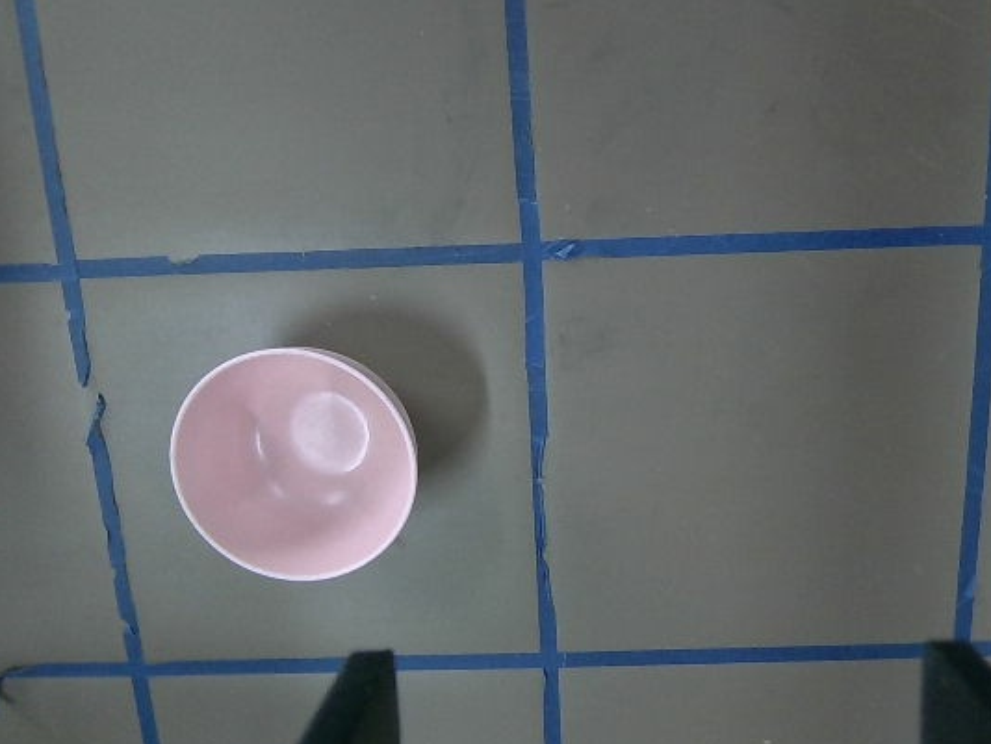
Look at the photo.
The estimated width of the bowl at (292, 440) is 116 millimetres.
